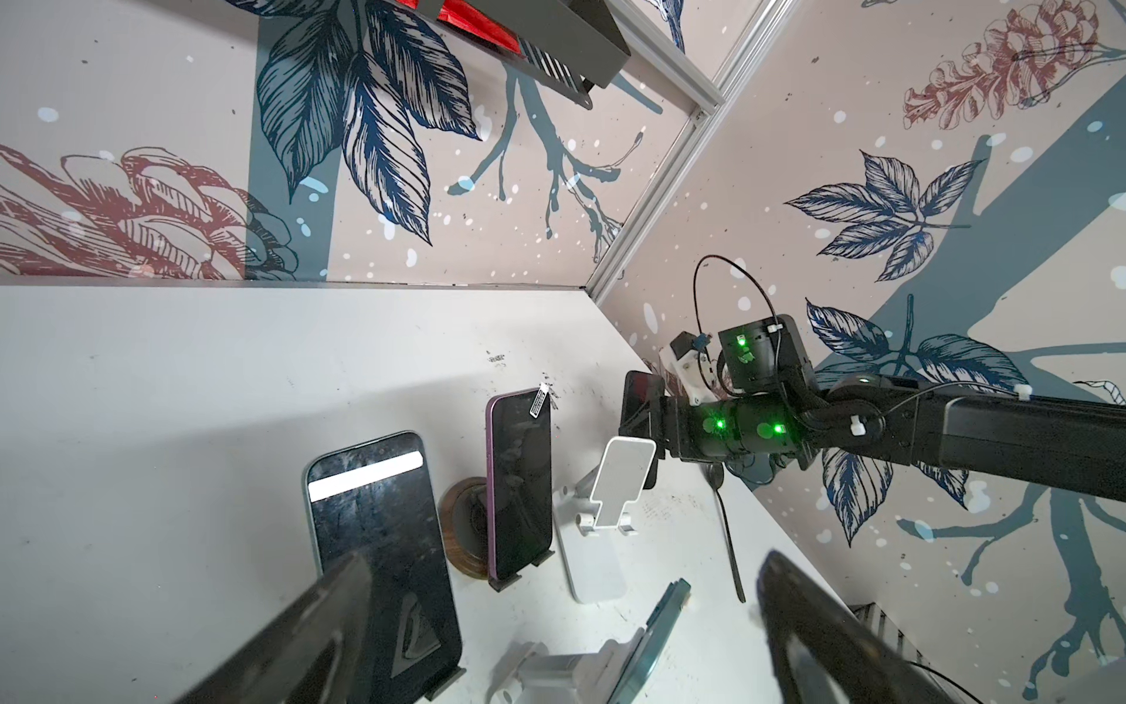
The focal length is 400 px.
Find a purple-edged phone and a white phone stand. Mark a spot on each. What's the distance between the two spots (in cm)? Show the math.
Purple-edged phone: pixel (518, 433), depth ~ 33.9 cm
White phone stand: pixel (588, 504), depth ~ 42.4 cm
Difference across the image ~ 11.1 cm
Depth difference = 42.4 - 33.9 = 8.5 cm
Total distance = sqrt(difference across the image**2 + depth difference**2) = sqrt(11.1**2 + 8.5**2) = 14.0 cm
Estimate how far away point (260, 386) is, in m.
0.373
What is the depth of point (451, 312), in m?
0.593
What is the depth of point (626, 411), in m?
0.508
